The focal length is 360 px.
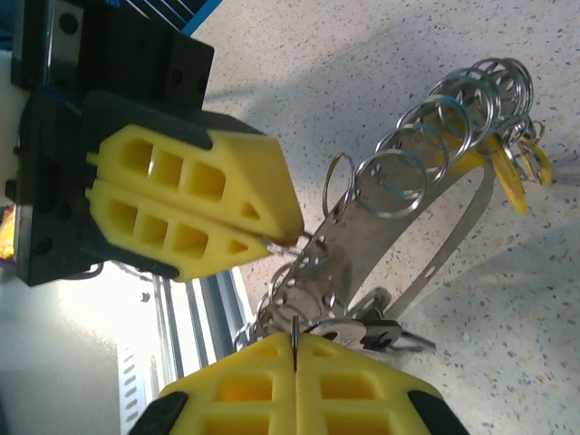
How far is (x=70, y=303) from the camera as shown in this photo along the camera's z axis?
46.2 centimetres

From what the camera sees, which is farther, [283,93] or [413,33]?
[283,93]

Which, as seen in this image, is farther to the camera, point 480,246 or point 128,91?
point 480,246

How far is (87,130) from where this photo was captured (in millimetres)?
106

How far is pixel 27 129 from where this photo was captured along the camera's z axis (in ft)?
0.377

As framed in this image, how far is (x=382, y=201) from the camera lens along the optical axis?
0.126 meters

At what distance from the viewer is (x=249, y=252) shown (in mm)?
108

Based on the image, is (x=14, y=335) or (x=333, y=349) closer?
(x=333, y=349)

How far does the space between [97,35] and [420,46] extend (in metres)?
0.237

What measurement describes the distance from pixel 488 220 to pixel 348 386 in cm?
16.7

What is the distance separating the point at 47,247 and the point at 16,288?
61.0 centimetres

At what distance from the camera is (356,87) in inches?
11.70

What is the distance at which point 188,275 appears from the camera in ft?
0.373

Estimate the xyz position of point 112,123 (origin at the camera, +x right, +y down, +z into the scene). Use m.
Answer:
(-0.052, -0.029, 0.103)

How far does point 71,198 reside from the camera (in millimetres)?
120

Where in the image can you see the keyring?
[420,198]

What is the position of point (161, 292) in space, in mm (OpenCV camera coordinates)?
(-130, 71, 354)

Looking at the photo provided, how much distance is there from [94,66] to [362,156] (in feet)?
0.624
